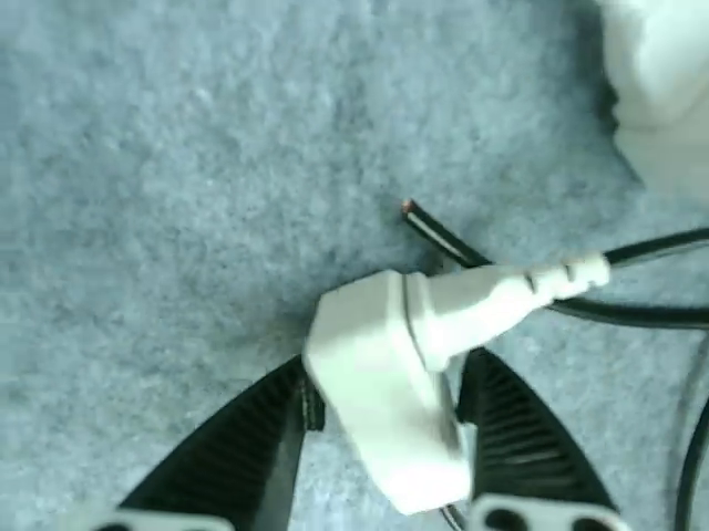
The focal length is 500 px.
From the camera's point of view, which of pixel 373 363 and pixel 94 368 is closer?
pixel 373 363

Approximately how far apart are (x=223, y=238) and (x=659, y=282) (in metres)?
0.11

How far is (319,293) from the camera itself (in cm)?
12.2

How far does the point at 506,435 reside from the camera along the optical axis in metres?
0.09

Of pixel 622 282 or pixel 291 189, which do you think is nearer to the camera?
pixel 291 189

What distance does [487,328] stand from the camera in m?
0.09

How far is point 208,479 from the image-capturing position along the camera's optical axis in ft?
0.27

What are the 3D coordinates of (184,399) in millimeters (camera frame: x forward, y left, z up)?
(129, 47, -34)

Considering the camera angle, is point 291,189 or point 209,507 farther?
point 291,189

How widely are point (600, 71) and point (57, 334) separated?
13.7 cm

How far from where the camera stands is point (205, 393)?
0.13m

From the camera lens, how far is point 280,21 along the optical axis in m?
0.10

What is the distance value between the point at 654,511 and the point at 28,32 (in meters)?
0.22

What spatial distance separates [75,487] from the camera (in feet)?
0.44

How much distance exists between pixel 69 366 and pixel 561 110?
0.13m

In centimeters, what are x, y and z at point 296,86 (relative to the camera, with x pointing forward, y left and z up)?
(10.3, 1.5, 3.7)

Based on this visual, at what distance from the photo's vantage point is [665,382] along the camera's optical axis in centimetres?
15.0
